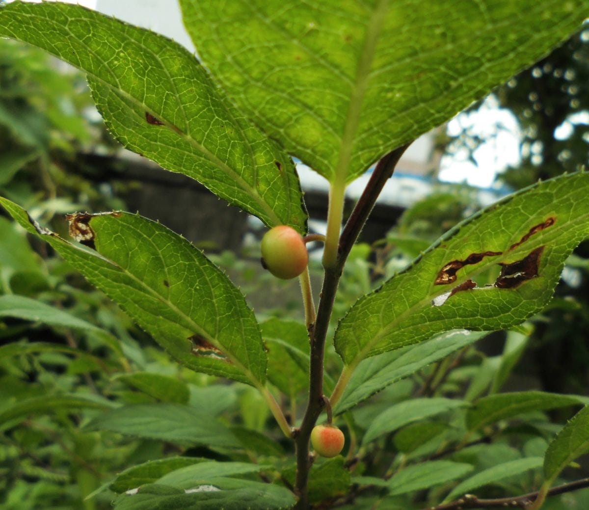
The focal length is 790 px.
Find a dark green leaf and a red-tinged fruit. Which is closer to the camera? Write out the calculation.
Dark green leaf: at (167, 424), depth ~ 20.9 cm
Red-tinged fruit: at (283, 252), depth ~ 13.4 cm
Comparison: 13.4 < 20.9
Answer: red-tinged fruit
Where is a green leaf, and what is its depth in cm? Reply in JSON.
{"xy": [209, 496], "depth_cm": 16.0}
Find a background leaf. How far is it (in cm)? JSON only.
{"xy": [401, 365], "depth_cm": 18.9}
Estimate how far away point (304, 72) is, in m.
0.12
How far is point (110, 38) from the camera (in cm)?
14.5
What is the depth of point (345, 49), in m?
0.12
